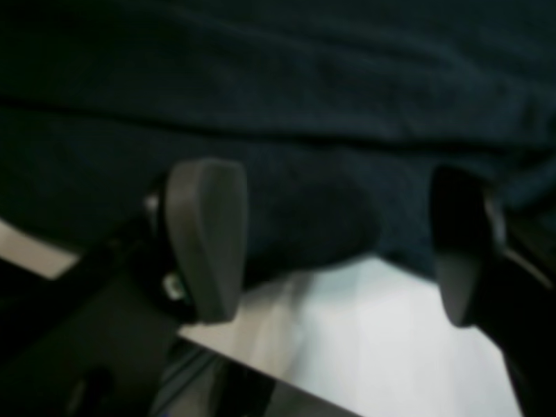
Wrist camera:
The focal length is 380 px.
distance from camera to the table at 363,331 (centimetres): 16.1
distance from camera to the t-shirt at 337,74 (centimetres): 16.4
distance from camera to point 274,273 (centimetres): 16.8
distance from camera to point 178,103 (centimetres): 17.8
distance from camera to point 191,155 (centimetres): 17.7
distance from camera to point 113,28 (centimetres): 18.5
